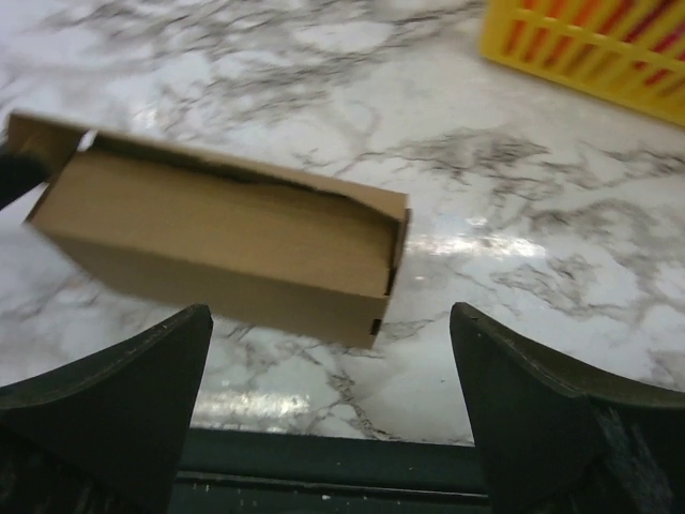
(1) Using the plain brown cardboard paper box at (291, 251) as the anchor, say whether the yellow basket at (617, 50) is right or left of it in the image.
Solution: right
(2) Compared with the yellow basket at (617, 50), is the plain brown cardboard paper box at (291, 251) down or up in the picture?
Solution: down
